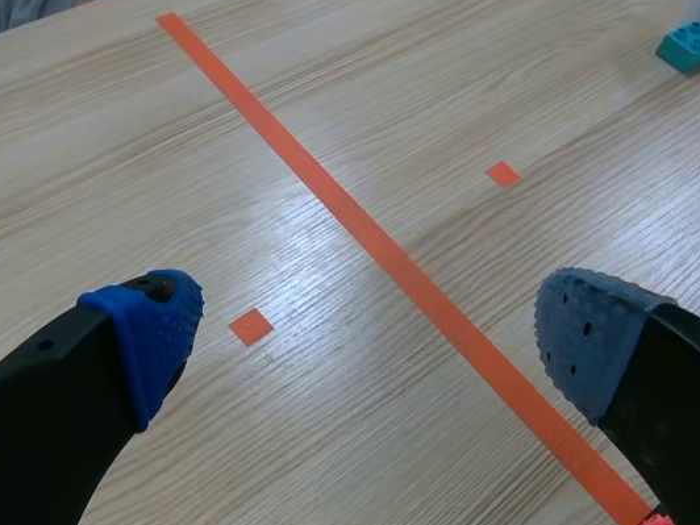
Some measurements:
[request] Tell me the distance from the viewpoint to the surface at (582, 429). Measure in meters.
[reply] About 0.289 m
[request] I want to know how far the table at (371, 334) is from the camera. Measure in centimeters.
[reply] About 31.5 cm
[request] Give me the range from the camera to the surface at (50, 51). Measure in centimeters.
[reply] About 45.2 cm
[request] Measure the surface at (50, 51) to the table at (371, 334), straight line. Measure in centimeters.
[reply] About 39.1 cm
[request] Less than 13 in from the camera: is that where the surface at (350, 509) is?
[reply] Yes
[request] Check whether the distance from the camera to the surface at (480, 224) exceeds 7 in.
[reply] Yes
